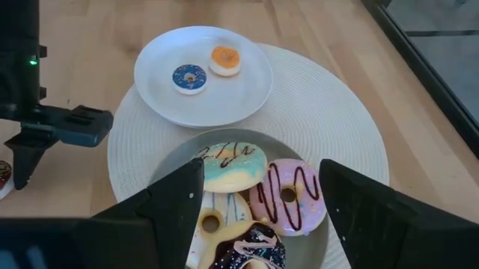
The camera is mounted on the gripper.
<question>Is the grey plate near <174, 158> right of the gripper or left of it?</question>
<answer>left</answer>
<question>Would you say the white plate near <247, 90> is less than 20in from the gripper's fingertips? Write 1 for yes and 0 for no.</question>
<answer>1</answer>
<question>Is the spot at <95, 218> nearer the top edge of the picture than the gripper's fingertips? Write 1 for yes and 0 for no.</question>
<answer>0</answer>
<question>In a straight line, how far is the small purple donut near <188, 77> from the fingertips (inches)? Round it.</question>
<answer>10in</answer>
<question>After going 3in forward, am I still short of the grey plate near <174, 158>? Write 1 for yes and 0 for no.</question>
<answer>1</answer>
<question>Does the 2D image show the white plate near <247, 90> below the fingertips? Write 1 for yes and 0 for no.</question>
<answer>0</answer>
